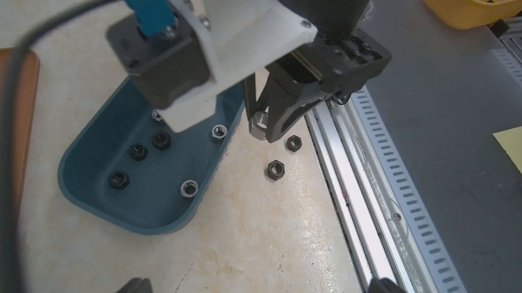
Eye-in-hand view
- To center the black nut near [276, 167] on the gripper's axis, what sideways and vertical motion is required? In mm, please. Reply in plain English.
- The alignment correction needed for the black nut near [276, 167] in the end effector's frame is 35 mm right and 89 mm down.
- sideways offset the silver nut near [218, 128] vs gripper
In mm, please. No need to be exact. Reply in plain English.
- Roughly 53 mm left for the silver nut near [218, 128].
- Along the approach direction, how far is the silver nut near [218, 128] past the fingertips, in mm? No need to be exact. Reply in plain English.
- 274 mm forward.
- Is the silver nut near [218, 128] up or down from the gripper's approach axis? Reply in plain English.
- In the gripper's own frame, pointing straight at the silver nut near [218, 128] requires the gripper to move down.
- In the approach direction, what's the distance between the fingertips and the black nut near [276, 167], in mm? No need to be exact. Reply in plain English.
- 238 mm in the pointing direction.
